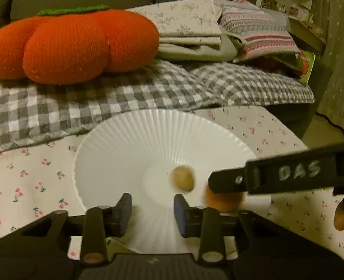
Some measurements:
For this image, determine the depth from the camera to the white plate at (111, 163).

around 212 mm

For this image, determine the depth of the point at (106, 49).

around 261 mm

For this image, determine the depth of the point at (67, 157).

around 229 mm

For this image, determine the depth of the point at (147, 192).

around 213 mm

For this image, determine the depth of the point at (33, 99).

around 240 mm

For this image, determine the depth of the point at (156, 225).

around 169 mm

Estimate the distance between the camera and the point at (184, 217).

around 107 mm

